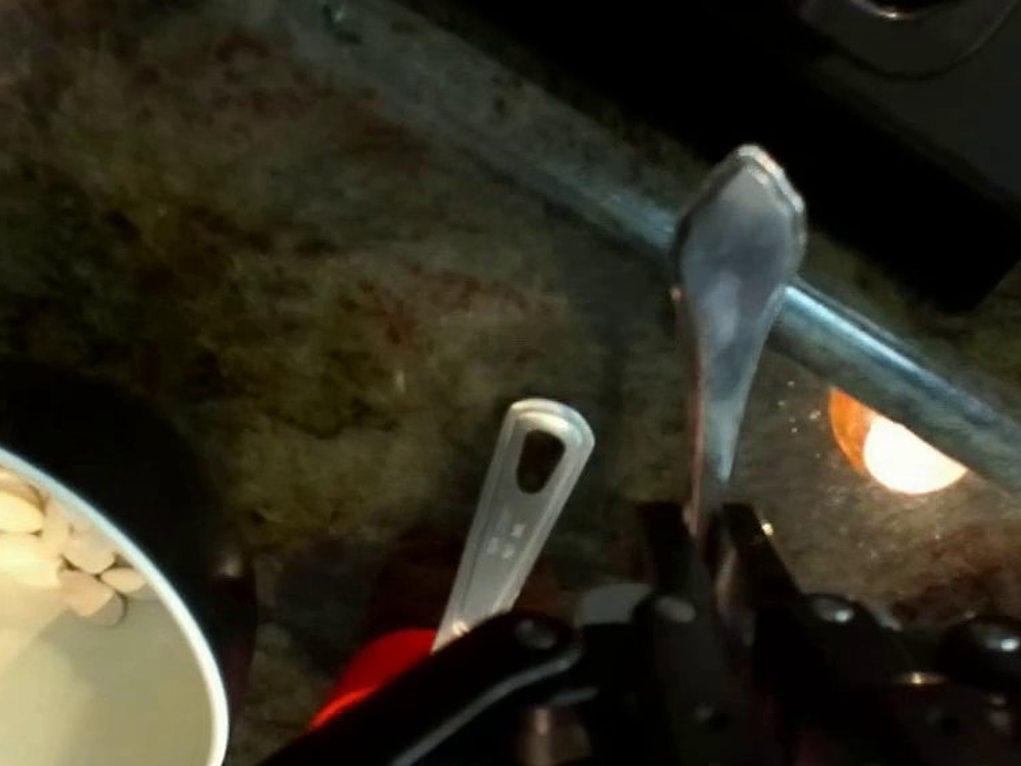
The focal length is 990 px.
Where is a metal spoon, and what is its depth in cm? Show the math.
Position in the image: (519, 509)
Edge pixels: (474, 517), (544, 542)
Size in pixels = √((544 - 474)² + (542 - 517)²) = 74 px
True size ≈ 1.6 cm
Depth = focal length · true size / size in pixels = 990 · 1.6 / 74 = 21.4 cm
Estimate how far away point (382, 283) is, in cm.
21.1
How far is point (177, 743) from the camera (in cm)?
21.6
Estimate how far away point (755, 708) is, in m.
0.101
